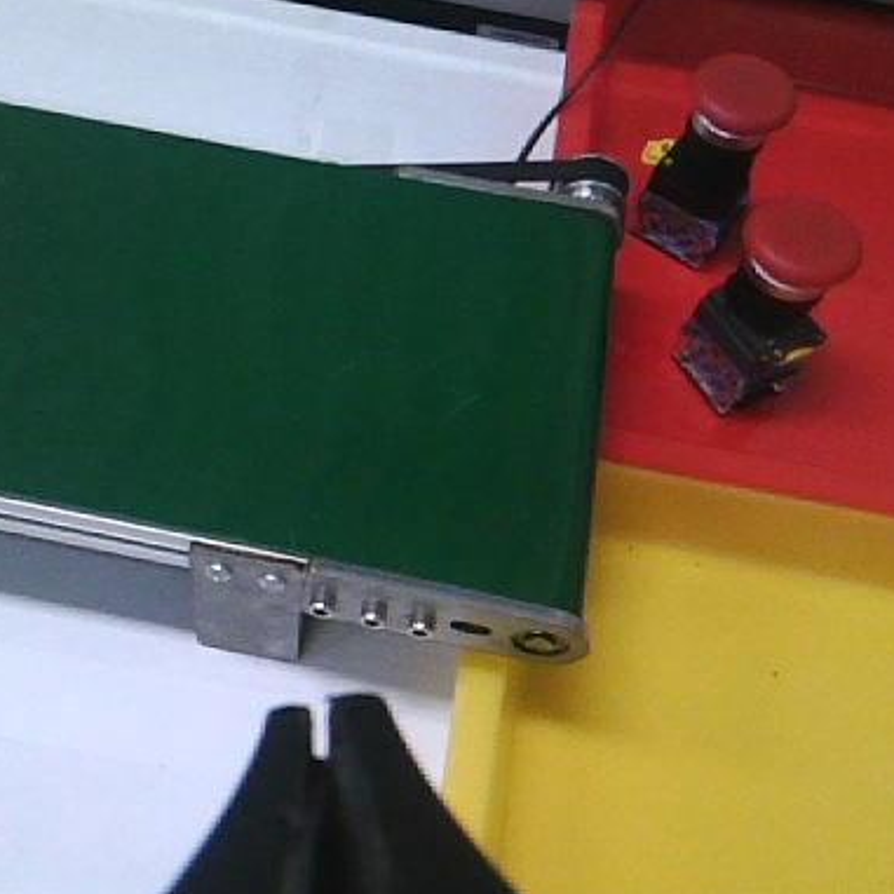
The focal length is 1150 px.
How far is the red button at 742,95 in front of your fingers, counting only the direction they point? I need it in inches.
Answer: About 13.2 inches
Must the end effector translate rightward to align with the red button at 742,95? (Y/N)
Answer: Y
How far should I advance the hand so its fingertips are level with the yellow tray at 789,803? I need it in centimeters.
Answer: About 20.5 centimeters
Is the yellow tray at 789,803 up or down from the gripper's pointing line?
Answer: Down
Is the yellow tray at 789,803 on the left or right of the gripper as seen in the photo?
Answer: Right
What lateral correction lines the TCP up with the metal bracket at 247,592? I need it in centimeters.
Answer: Left by 2.4 centimeters
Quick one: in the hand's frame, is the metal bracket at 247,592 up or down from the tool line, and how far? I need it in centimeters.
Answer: Down by 7.8 centimeters
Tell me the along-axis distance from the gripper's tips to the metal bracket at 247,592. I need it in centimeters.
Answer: About 20.4 centimeters
